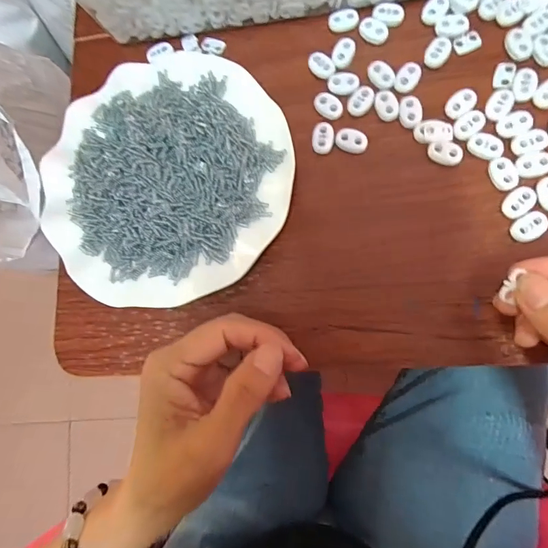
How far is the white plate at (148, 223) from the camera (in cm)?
27.8
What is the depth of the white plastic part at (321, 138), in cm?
28.0
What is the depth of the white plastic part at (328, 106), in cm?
28.4
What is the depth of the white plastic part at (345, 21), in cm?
29.5
